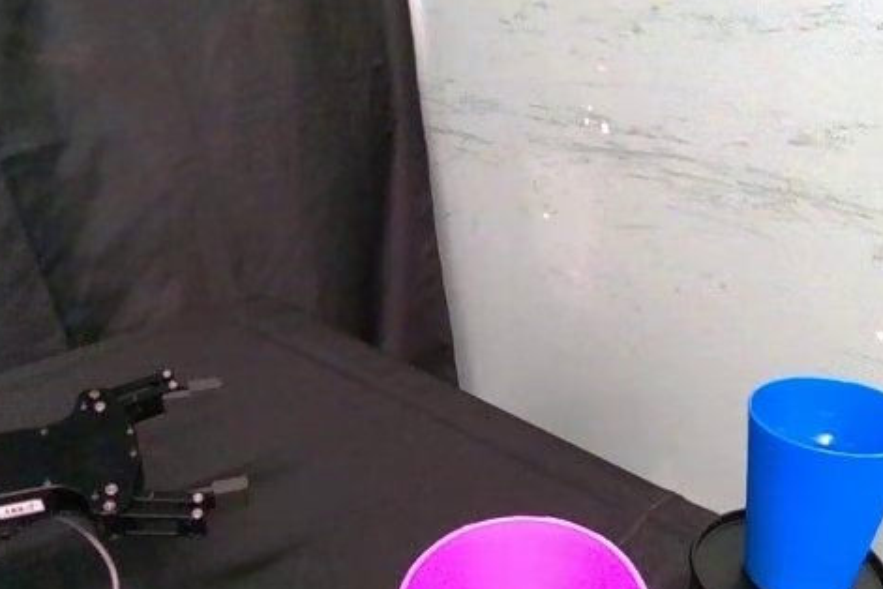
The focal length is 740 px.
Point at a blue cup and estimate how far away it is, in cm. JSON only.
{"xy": [816, 492], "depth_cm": 27.3}
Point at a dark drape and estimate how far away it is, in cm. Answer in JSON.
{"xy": [128, 132], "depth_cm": 75.4}
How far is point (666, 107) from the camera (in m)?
0.72
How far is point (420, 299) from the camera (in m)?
1.03
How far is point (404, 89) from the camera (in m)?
0.93
